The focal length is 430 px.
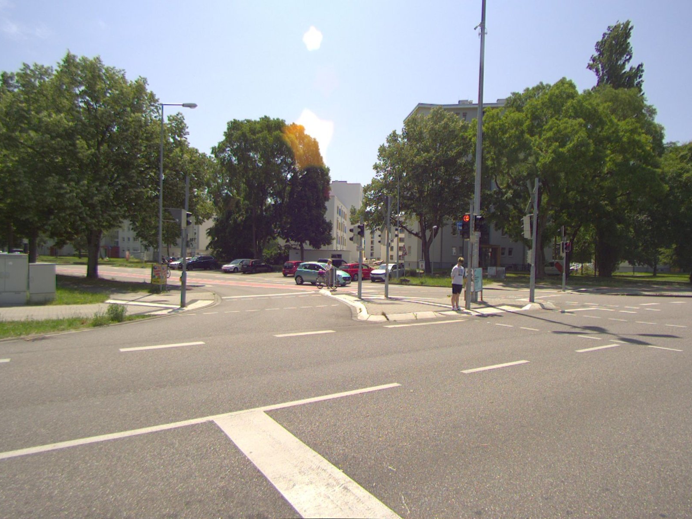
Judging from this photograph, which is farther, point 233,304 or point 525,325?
point 233,304

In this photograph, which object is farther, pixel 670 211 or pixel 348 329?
pixel 670 211

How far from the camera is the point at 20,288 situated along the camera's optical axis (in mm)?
13978

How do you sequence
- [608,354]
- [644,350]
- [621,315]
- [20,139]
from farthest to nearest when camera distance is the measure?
[20,139]
[621,315]
[644,350]
[608,354]

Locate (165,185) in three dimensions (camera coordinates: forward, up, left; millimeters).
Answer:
(24705, 4176, 10624)

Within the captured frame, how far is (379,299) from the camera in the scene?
1576 centimetres

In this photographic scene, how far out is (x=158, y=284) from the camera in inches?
748

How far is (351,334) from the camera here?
8.67m

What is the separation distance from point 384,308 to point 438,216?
41.9 metres

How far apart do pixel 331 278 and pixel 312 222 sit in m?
39.5

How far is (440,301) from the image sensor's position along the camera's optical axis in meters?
15.8

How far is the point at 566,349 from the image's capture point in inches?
298

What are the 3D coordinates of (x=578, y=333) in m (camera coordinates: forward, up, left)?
(9.42, -1.54, -5.04)

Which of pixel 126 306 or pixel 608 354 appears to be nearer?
pixel 608 354

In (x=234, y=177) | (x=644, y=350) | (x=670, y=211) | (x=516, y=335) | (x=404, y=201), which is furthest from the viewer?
(x=234, y=177)

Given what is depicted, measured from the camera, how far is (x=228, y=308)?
43.7ft

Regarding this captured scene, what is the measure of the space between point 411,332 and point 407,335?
0.38 metres

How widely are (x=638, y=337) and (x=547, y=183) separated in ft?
105

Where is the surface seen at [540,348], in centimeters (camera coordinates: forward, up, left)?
(764, -151, -343)

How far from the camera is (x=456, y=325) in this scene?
10219 mm

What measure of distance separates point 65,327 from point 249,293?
10.7m

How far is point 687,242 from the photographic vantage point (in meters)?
35.2

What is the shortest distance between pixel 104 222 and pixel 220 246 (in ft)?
174
